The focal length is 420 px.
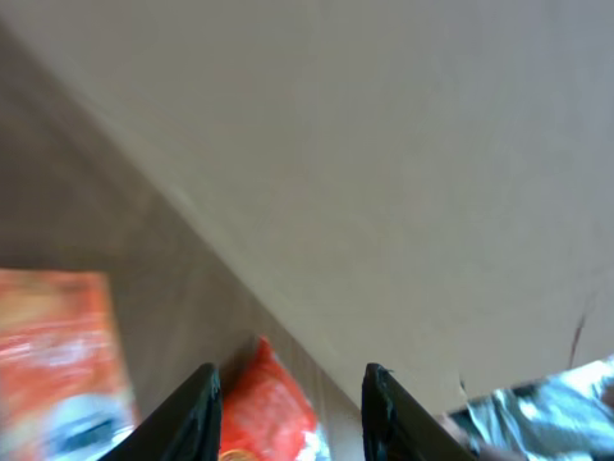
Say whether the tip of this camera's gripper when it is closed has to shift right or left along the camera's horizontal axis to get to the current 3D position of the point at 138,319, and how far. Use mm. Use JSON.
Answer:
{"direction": "left", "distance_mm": 88}

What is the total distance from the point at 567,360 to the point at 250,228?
1.204 ft

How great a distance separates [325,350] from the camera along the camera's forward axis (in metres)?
0.421

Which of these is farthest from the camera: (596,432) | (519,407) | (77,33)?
(519,407)

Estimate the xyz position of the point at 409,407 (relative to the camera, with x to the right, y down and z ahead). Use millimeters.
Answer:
(17, 30, 71)

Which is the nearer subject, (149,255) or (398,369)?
(149,255)

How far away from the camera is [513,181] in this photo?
310 millimetres

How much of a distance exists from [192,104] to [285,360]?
0.745 ft

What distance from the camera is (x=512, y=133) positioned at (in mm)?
287

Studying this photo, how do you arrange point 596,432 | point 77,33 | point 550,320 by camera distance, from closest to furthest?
point 77,33
point 550,320
point 596,432

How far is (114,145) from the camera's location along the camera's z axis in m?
0.270

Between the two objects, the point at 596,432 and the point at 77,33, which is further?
the point at 596,432

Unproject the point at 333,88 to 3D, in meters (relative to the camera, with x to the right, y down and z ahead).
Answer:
(0.016, -0.090, 0.264)

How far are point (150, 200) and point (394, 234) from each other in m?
0.188

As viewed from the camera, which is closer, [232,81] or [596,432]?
[232,81]

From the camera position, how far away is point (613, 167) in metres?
0.306

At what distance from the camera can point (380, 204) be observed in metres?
0.317

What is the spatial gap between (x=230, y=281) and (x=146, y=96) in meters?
0.153

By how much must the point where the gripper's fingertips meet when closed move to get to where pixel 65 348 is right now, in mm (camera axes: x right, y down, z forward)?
(-84, 8, 52)

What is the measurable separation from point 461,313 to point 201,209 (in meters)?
0.259

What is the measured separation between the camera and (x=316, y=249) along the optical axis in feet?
1.126

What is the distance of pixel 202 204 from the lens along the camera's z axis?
0.312 m

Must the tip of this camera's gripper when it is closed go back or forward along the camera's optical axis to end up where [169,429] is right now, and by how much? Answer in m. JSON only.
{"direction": "back", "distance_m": 0.032}

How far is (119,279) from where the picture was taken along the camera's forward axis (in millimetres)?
223

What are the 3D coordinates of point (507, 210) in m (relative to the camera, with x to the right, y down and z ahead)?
(0.155, -0.015, 0.327)

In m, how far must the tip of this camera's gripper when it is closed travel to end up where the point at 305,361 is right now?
0.323

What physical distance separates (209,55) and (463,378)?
0.412m
